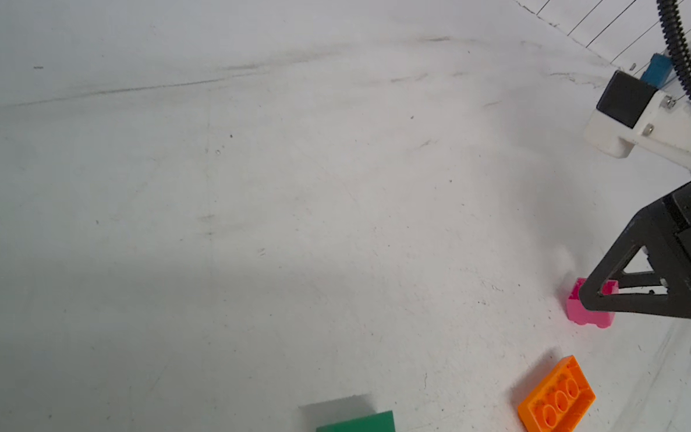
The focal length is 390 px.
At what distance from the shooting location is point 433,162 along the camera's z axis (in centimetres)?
28.4

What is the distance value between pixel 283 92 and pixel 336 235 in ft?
0.29

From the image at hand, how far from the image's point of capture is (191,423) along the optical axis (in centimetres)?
15.7

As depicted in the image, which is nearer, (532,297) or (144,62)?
(144,62)

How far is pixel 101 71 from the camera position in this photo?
0.21 m

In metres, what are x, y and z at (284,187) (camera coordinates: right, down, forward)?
(-0.029, -0.013, 0.222)

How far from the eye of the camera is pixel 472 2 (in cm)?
42.4

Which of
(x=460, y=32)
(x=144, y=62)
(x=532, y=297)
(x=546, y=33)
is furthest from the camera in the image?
(x=546, y=33)

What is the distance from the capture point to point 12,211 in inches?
6.66

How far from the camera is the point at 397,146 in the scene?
275 millimetres

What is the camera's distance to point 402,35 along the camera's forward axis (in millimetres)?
334

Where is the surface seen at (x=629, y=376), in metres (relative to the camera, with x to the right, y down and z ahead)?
(0.236, 0.125, 0.279)

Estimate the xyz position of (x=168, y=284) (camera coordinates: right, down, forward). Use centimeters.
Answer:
(-7.0, 2.7, 17.7)

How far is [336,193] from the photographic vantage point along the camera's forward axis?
0.769ft

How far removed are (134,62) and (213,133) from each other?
0.04 meters

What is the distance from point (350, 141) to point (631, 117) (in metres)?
0.18

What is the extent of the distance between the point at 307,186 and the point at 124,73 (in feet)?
0.30

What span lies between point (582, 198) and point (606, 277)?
16.0 cm

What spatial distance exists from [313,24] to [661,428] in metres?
0.40

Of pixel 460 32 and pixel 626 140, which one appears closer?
pixel 626 140

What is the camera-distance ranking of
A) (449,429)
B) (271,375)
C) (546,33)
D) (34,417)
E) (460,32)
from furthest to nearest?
(546,33) → (460,32) → (449,429) → (271,375) → (34,417)

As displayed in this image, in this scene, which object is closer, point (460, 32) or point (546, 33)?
point (460, 32)

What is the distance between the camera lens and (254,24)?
10.42 inches
